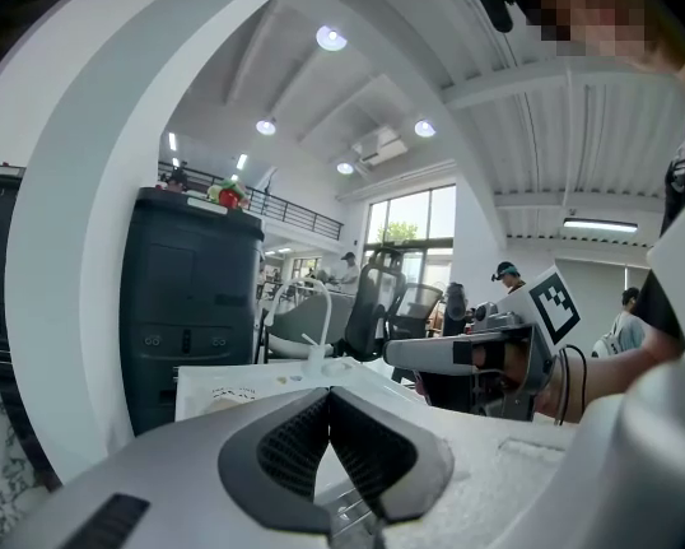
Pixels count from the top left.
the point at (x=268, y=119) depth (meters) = 4.53
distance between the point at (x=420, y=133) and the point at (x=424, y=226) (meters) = 2.61
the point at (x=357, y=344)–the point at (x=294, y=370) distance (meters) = 0.72
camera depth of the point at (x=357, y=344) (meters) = 1.29
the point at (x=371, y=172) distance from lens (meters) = 6.52
